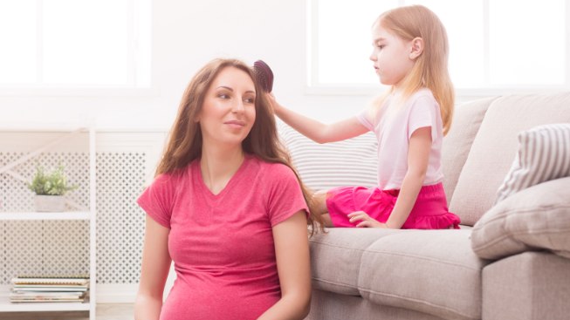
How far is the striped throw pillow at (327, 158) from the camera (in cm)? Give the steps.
Edge pixels: (280, 140), (377, 151)
Actual size ≈ 27.8 cm
Apparent size = √((377 − 280)² + (151 − 140)²) = 98 px
Focal length ≈ 1650 px
Distance from the camera = focal length × actual size ÷ apparent size = 1650 × 27.8 ÷ 98 = 468.1 cm
